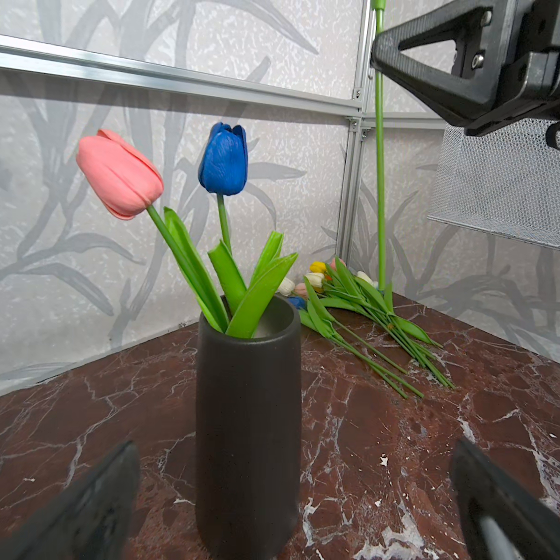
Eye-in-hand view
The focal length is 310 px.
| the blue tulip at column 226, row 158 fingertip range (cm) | 17 |
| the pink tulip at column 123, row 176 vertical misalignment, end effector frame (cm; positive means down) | -6 |
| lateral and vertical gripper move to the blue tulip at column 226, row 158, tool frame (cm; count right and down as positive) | (-4, -6) |
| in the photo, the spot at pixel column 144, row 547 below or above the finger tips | below |
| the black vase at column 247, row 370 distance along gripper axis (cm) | 10 |
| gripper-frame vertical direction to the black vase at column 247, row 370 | down |
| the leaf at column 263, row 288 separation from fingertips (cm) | 11 |
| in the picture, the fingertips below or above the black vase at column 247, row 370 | below |
